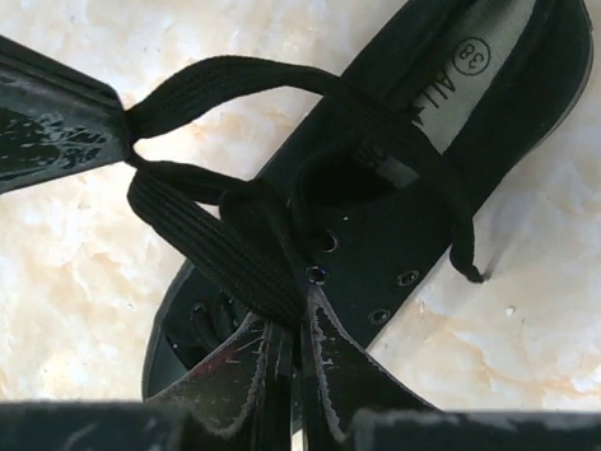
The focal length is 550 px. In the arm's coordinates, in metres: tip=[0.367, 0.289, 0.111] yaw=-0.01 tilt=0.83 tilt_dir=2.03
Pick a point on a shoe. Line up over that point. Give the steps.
Shoe: at (465, 80)
Spot straight below the gripper: (350, 262)
Gap right in the image ≈ 0.029 m
Gap up in the image ≈ 0.061 m
Image right, in the arm's axes = (cos(yaw), sin(yaw)) = (cos(-0.01), sin(-0.01)) = (1.000, -0.010)
Image up, in the arm's axes = (-sin(yaw), cos(yaw)) = (0.010, 1.000)
Move = gap right · image right + gap up · image up = 0.029 · (1.000, -0.010) + 0.061 · (0.010, 1.000) = (0.030, 0.061) m
New position = tip + move = (0.367, 0.289) + (0.030, 0.061) = (0.397, 0.350) m
Distance to move = √(0.030² + 0.061²) = 0.068 m
Lined up before the move (within 0.02 m)? 0.068 ≥ 0.02, so no
